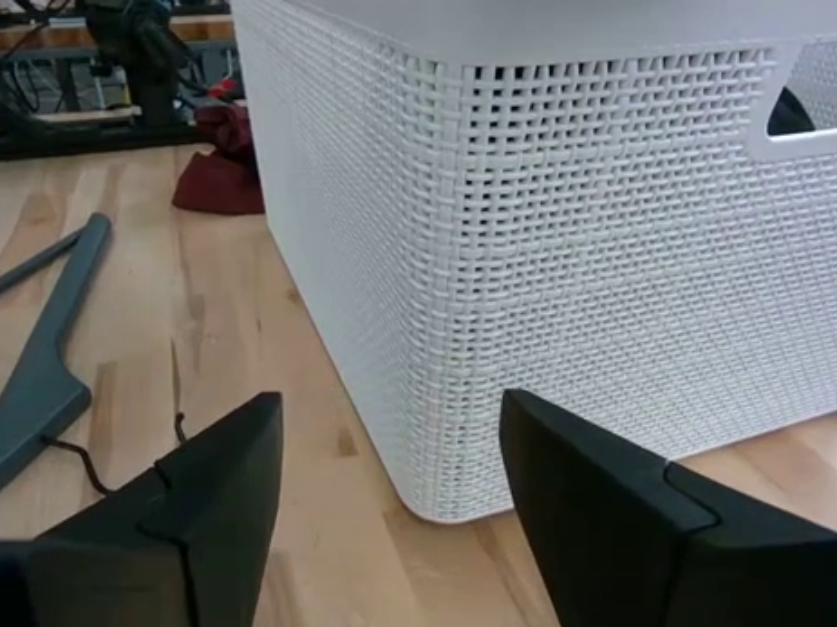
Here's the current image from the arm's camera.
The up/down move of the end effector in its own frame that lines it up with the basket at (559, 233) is 21 millimeters up.
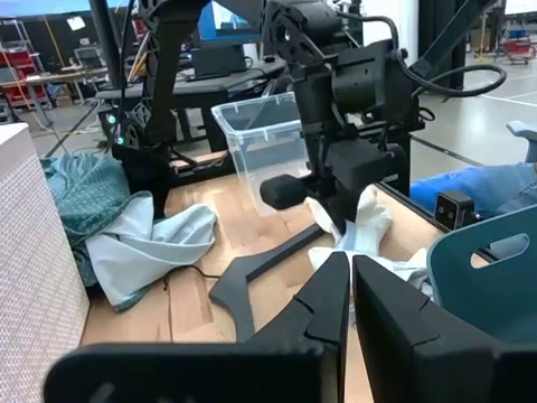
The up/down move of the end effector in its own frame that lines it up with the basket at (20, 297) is 103 millimeters down.
